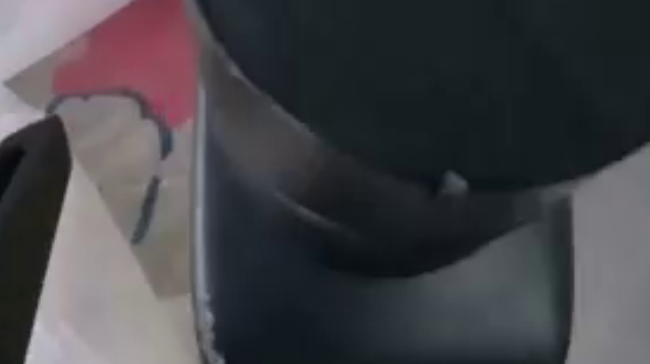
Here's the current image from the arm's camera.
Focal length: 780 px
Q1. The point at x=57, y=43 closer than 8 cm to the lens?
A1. Nope.

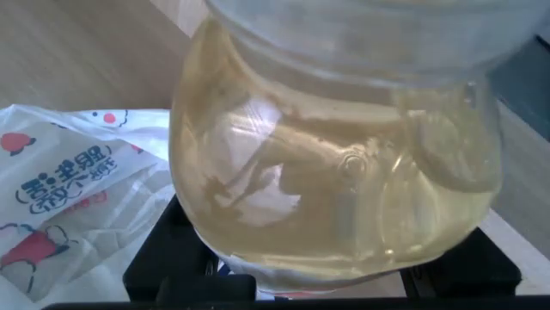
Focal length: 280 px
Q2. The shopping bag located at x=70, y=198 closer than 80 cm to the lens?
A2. Yep.

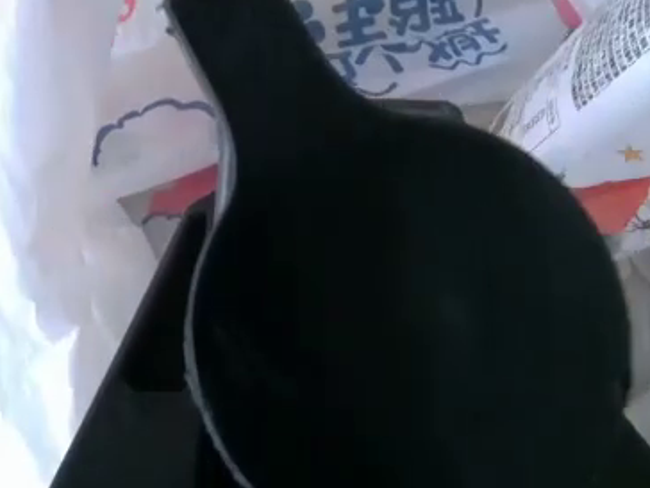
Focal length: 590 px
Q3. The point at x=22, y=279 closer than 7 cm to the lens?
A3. Nope.

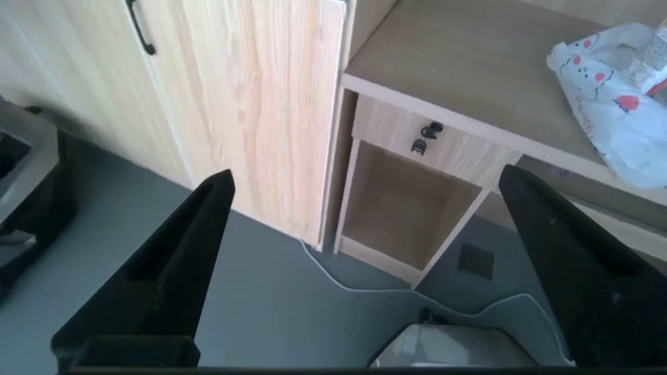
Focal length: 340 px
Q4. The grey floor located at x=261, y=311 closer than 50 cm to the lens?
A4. Nope.

